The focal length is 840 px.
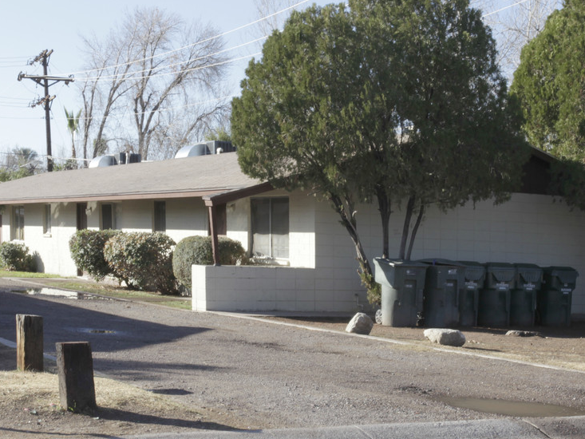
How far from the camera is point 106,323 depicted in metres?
13.3

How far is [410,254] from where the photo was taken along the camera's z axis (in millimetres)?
16427

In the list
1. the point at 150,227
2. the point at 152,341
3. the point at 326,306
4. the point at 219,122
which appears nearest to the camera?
the point at 152,341

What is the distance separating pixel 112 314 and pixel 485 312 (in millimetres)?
6849

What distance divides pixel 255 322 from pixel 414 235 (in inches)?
140

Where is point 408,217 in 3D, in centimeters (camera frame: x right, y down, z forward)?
(214, -4, 1557)

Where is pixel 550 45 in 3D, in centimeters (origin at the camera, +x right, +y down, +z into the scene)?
(578, -389, 1884)

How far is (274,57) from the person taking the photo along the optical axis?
598 inches

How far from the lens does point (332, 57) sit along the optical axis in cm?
1460

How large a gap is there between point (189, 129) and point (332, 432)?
40018 millimetres

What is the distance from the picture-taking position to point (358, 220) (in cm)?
1676

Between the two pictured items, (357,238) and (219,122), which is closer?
(357,238)

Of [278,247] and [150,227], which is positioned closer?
[278,247]

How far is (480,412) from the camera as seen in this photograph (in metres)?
7.61

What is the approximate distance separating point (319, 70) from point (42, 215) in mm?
14713

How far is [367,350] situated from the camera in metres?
11.7

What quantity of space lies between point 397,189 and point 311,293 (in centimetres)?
309

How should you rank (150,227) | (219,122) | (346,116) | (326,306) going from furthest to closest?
(219,122) > (150,227) > (326,306) > (346,116)

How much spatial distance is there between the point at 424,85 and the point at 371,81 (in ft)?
3.41

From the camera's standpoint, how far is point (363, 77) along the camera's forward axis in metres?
14.5

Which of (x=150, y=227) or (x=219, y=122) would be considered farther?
(x=219, y=122)

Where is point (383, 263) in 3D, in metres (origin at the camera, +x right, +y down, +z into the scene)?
(1.61, 0.77, 14.97)

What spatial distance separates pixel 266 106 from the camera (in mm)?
15171
